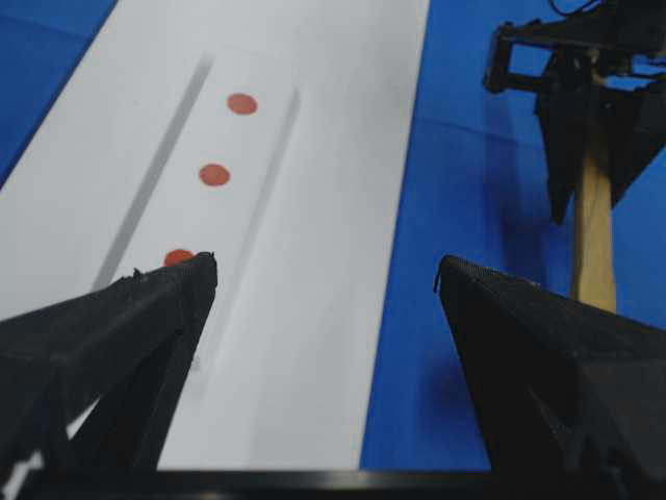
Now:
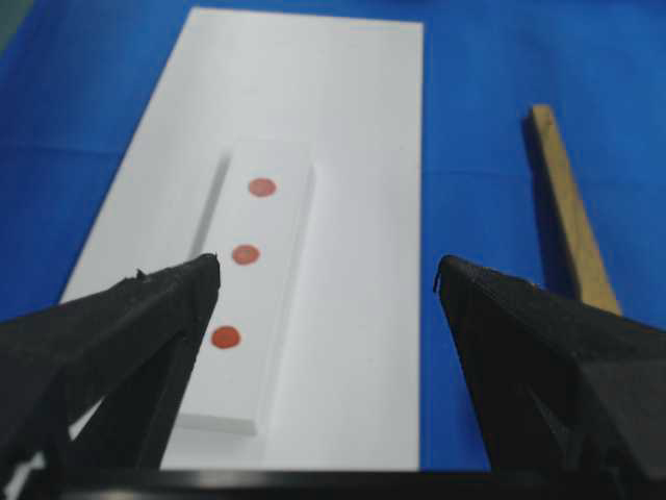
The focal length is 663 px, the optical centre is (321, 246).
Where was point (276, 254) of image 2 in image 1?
[247, 180]
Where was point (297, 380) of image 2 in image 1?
[250, 319]
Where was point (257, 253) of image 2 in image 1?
[227, 175]
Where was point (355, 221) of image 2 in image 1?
[335, 158]
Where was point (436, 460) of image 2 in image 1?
[384, 428]
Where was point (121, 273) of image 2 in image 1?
[72, 173]
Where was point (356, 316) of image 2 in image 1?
[322, 260]
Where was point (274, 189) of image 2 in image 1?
[254, 108]
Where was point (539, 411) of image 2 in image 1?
on the gripper
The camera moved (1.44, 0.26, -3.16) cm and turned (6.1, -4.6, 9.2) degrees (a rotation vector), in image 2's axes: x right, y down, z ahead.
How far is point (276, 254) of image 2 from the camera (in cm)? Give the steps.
Match in image 1: (247, 180)
Lens distortion: small
With the camera's turn undone = (247, 180) rotated by (-6.1, 4.6, -9.2) degrees = (297, 259)
Disparity in x = 297 - 276 = 21 px
Pixels from centre = 297 - 321 = -24 px
Depth = (focal length × move right - pixels from centre × move ahead) / disparity = (663 × 1.44 - (-24) × (-3.16)) / 21 = (954.72 - 75.84) / 21 = 878.88 / 21 = 41.9 cm
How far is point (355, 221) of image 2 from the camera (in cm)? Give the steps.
Match in image 1: (335, 158)
Lens distortion: small
With the camera's turn undone = (335, 158) rotated by (-6.1, 4.6, -9.2) degrees = (379, 223)
Disparity in x = 379 - 355 = 24 px
Pixels from centre = 379 - 321 = 58 px
Depth = (focal length × move right - pixels from centre × move ahead) / disparity = (663 × 1.44 - 58 × (-3.16)) / 24 = (954.72 - (-183.28)) / 24 = 1138 / 24 = 47.4 cm
